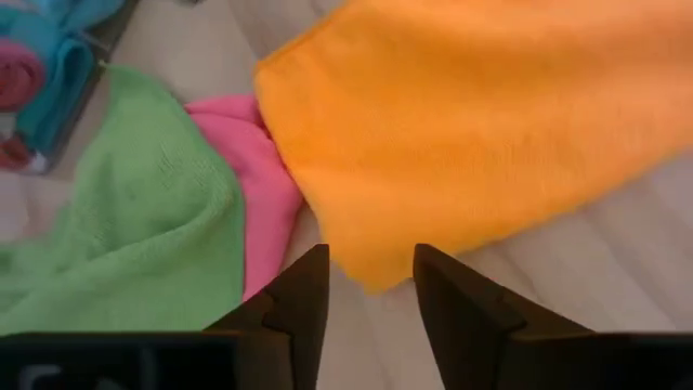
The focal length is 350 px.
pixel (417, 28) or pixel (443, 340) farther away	Pixel (417, 28)
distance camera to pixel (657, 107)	146 mm
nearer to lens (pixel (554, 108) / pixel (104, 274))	Pixel (554, 108)
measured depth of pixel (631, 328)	147 mm
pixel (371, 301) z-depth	188 mm
